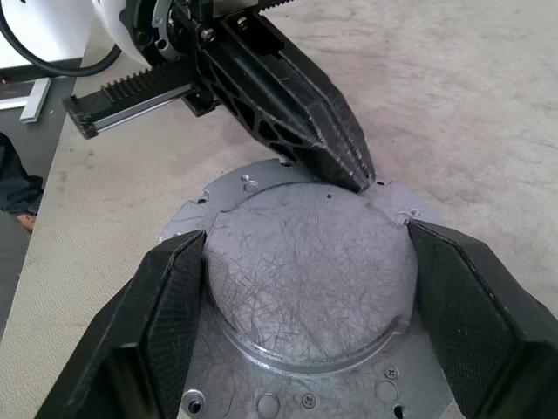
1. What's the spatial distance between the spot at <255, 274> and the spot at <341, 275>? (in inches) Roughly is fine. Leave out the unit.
1
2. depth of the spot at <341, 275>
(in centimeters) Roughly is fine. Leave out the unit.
9
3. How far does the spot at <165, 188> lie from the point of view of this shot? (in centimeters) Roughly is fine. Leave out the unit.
16
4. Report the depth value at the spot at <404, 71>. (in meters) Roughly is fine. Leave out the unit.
0.20
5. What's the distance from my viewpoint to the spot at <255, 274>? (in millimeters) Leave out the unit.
91
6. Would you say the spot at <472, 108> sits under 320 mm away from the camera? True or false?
True.
